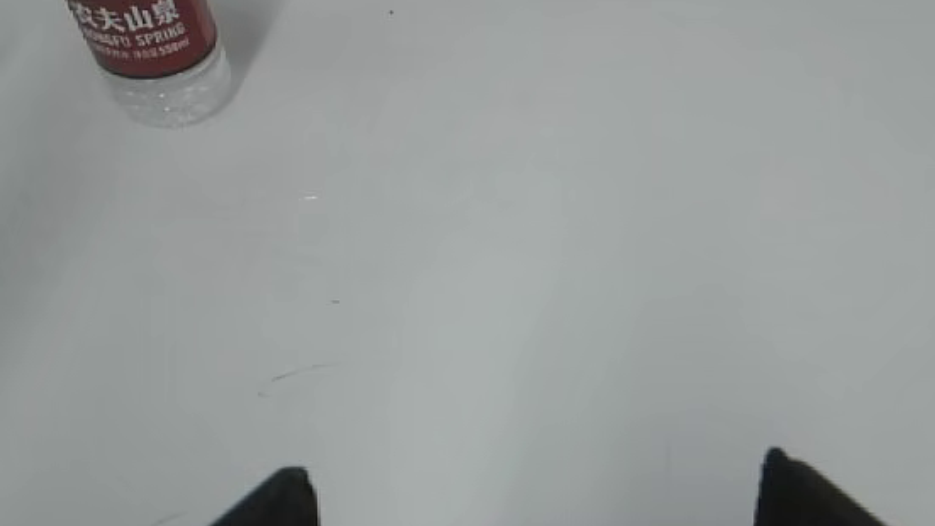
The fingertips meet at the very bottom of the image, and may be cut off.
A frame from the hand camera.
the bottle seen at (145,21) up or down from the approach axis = up
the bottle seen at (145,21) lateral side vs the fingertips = left
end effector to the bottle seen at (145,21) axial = 12.9 in
